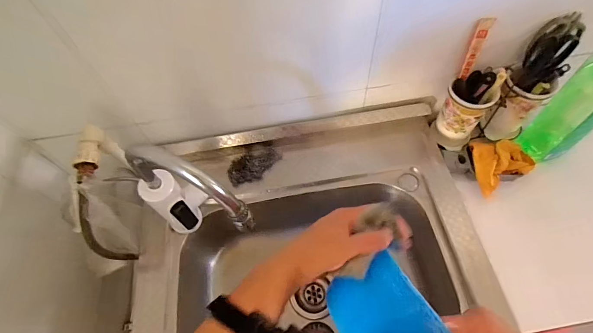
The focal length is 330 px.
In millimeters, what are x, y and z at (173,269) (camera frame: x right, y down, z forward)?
(-217, 182, 579)

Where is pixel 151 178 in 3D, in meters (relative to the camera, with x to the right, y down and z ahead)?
(-0.202, 0.017, 0.455)

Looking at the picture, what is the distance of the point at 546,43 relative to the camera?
0.56 meters

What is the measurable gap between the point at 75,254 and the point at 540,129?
0.96 metres

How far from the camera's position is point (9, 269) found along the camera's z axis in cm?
53.4

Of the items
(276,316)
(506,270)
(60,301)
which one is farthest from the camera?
(506,270)

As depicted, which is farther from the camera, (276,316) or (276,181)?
(276,181)

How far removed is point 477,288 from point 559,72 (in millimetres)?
405

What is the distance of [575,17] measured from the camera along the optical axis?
0.54 m

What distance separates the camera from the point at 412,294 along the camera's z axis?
29.2cm

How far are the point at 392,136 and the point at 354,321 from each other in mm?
436

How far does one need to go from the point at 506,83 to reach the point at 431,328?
19.69 inches

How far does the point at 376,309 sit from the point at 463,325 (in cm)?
7.5

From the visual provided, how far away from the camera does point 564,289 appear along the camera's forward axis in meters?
0.99

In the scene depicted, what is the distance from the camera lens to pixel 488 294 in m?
0.51

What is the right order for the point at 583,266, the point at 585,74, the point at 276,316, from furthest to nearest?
the point at 583,266
the point at 585,74
the point at 276,316

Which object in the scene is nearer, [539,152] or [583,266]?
[539,152]

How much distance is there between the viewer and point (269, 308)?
32.4 cm

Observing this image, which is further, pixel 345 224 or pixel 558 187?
pixel 558 187

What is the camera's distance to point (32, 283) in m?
0.57

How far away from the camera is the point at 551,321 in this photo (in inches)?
39.71

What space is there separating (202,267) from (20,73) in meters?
0.50

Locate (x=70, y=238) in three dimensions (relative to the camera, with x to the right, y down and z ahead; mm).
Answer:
(-456, 145, 659)
